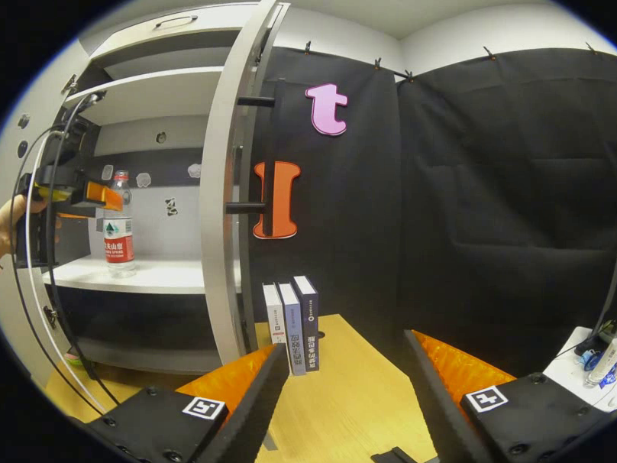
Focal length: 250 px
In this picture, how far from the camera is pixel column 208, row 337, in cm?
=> Roughly 52.6 centimetres from the viewpoint.
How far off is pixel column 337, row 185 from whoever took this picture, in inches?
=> The depth is 34.0 inches.
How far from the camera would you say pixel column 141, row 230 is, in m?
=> 0.568 metres, roughly.
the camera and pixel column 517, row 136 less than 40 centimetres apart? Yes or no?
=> No
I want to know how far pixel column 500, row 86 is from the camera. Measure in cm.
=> I'd say 54.5 centimetres.
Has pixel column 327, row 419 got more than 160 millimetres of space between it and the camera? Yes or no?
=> Yes
